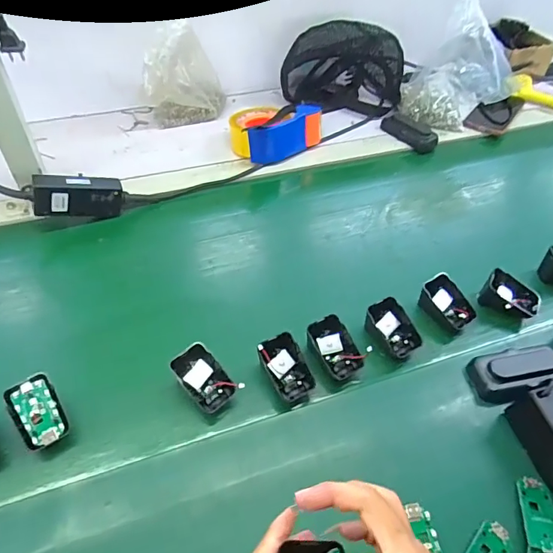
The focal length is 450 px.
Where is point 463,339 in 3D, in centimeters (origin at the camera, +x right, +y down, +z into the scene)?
(23.4, 7.9, 56.7)

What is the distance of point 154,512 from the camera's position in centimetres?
40.7

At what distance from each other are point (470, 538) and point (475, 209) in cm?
51.3

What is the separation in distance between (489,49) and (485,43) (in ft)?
0.042

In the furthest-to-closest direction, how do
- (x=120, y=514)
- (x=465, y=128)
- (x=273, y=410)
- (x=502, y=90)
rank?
(x=465, y=128), (x=502, y=90), (x=273, y=410), (x=120, y=514)

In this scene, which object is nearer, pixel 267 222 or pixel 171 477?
pixel 171 477

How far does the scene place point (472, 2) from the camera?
2.495 ft

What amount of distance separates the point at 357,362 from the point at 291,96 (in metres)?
0.611

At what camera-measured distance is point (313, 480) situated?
44.1cm

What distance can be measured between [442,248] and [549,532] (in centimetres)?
38.5

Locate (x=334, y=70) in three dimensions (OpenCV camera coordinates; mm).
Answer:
(122, -434, 957)

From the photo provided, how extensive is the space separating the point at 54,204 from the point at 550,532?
0.680 metres

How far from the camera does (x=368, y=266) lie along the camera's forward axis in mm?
656

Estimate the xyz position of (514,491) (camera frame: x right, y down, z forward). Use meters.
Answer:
(0.231, 0.208, 0.439)

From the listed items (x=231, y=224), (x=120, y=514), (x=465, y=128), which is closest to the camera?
(x=120, y=514)

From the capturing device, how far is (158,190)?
0.737m

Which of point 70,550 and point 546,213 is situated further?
point 546,213

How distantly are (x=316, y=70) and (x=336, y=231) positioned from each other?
45.0 cm

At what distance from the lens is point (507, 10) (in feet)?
4.069

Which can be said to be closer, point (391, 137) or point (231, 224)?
point (231, 224)

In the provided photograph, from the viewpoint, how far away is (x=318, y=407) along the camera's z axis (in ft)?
1.623

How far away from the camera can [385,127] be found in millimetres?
865

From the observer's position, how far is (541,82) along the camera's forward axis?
1034 mm
